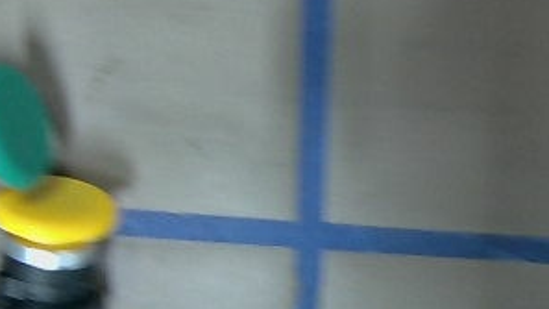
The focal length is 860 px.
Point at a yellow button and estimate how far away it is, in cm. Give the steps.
Position in the image: (65, 213)
Endpoints: (51, 176), (51, 248)
Span in the image = 248 − 176 = 72 px
True span ≈ 2.3 cm
Distance = focal length × true span ÷ span in the image = 860 × 2.3 ÷ 72 = 27.5 cm
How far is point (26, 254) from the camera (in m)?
0.276
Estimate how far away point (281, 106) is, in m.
0.278
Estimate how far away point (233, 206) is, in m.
0.284
